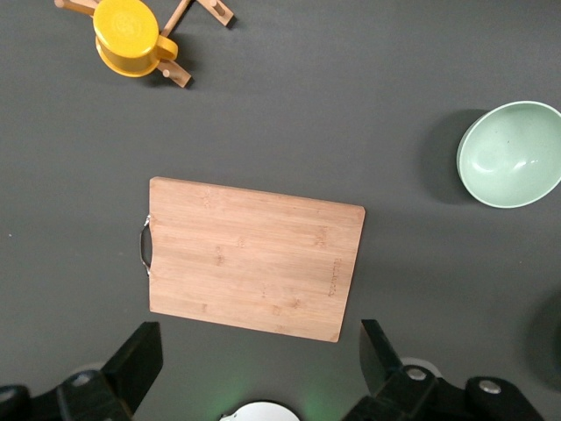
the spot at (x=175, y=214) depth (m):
0.536
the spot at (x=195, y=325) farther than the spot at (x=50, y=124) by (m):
0.081
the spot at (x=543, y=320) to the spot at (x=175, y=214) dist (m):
0.615
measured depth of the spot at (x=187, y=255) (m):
0.555
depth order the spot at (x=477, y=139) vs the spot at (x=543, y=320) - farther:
spot at (x=543, y=320)
